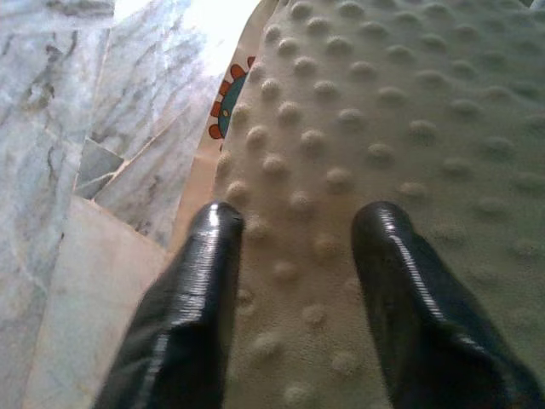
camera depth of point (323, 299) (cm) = 10.6
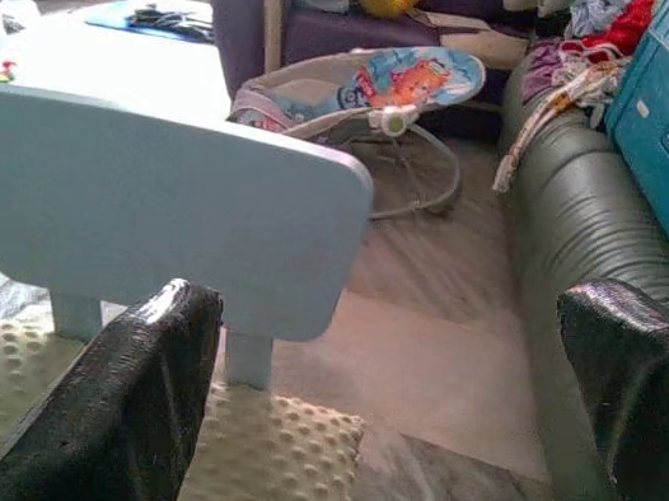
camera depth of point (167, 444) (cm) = 7.8
